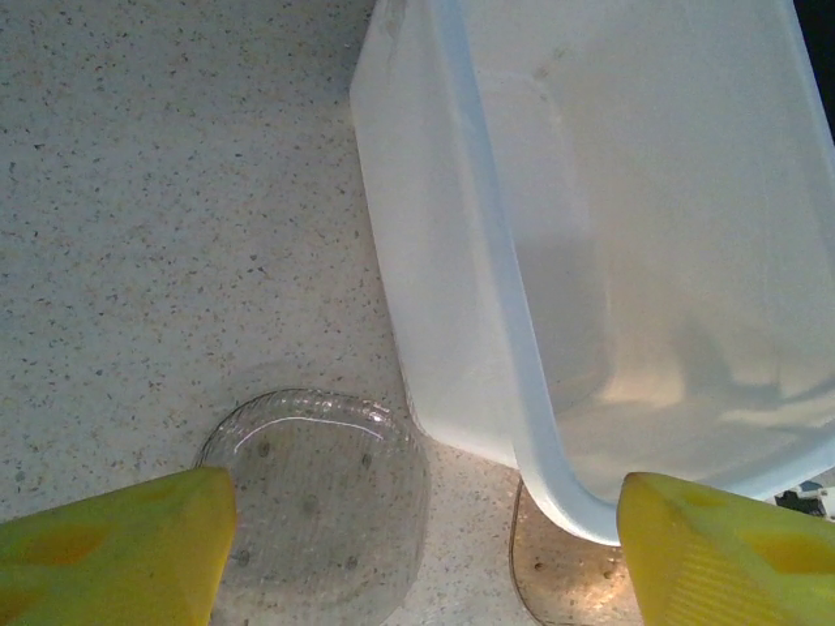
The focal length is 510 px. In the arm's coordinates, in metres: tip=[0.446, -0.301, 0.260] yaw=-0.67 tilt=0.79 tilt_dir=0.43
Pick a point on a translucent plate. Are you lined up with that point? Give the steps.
Translucent plate: at (329, 468)
Spot straight below the gripper: (265, 444)
Offset right in the image ≈ 0.040 m
Offset up in the image ≈ -0.015 m
Image right, in the arm's axes = (cos(yaw), sin(yaw)) = (cos(-0.67), sin(-0.67)) = (0.784, -0.621)
Image up, in the arm's axes = (-sin(yaw), cos(yaw)) = (0.621, 0.784)
Move = offset right × image right + offset up × image up = 0.040 × (0.784, -0.621) + (-0.015) × (0.621, 0.784) = (0.022, -0.037) m
Goal = tip + move = (0.446, -0.301) + (0.022, -0.037) = (0.468, -0.338) m
Distance to move = √(0.022² + (-0.037)²) = 0.043 m
Lined up (within 0.02 m)? 0.043 ≥ 0.02, so no
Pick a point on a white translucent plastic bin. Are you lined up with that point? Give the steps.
White translucent plastic bin: at (598, 176)
Spot straight below the gripper: (265, 444)
Offset right in the image ≈ 0.238 m
Offset up in the image ≈ 0.205 m
Image right, in the arm's axes = (cos(yaw), sin(yaw)) = (cos(-0.67), sin(-0.67)) = (0.784, -0.621)
Image up, in the arm's axes = (-sin(yaw), cos(yaw)) = (0.621, 0.784)
Move = offset right × image right + offset up × image up = 0.238 × (0.784, -0.621) + 0.205 × (0.621, 0.784) = (0.314, 0.013) m
Goal = tip + move = (0.446, -0.301) + (0.314, 0.013) = (0.760, -0.288) m
Distance to move = √(0.314² + 0.013²) = 0.314 m
Lined up (within 0.02 m)? 0.314 ≥ 0.02, so no
